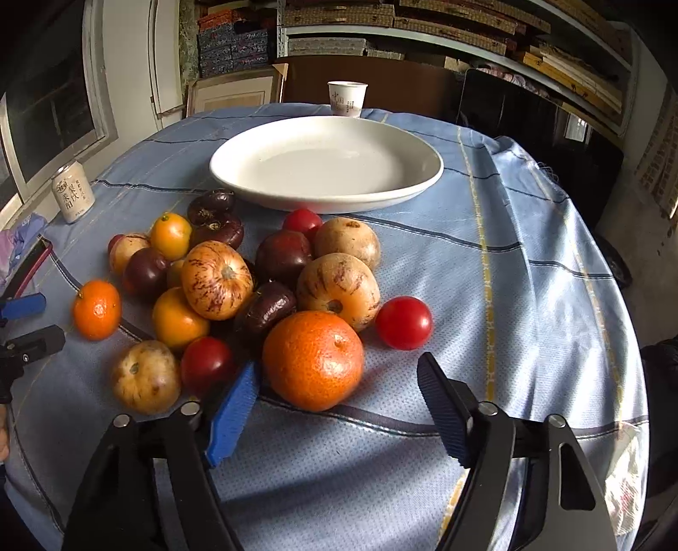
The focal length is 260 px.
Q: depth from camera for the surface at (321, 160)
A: 28.7 centimeters
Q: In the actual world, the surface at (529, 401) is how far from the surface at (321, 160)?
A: 31.2 centimeters
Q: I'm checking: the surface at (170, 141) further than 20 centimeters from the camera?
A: yes
